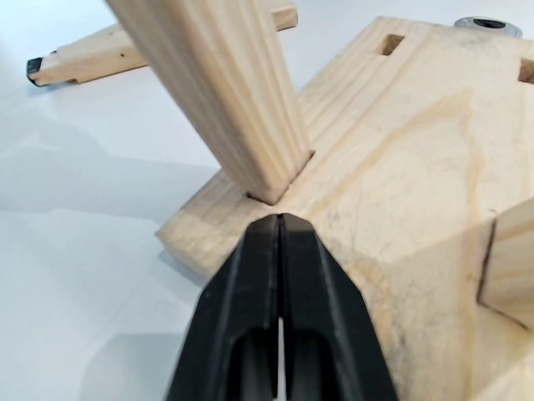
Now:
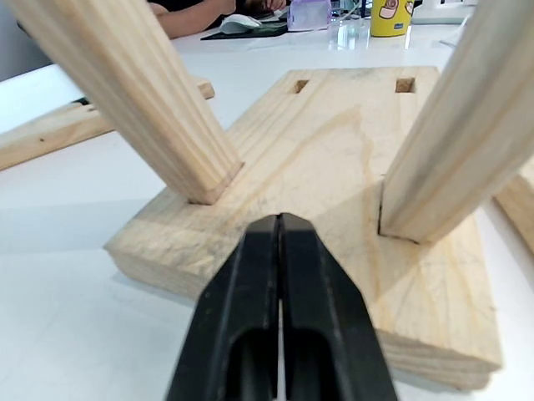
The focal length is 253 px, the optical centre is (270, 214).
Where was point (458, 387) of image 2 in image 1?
out of view
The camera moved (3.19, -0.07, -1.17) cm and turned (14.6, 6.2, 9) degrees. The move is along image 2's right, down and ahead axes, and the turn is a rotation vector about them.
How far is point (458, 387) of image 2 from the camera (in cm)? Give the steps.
In image 1: out of view, so can't triangulate
Depth ≈ 7.9 cm
